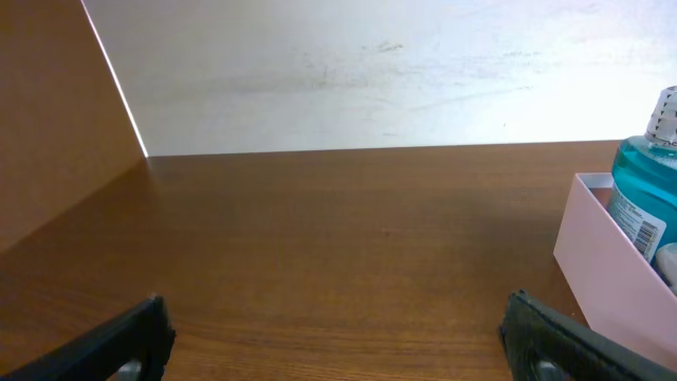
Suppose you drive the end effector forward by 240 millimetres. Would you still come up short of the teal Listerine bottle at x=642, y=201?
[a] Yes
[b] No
b

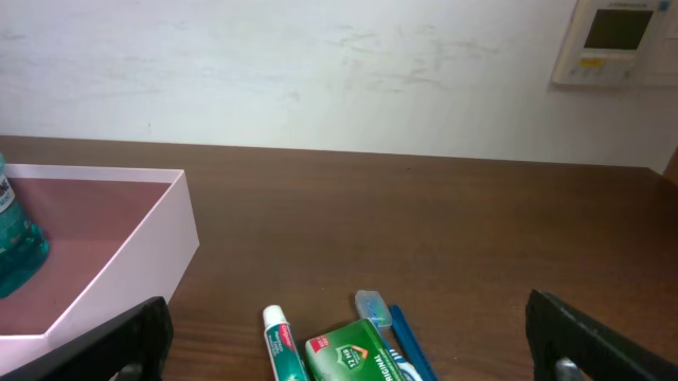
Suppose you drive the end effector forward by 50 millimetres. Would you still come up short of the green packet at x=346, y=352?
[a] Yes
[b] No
a

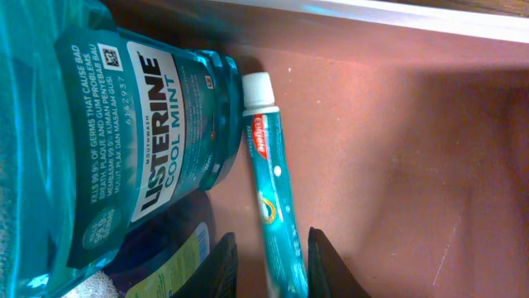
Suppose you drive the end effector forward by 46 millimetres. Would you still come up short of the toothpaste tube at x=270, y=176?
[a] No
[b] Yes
b

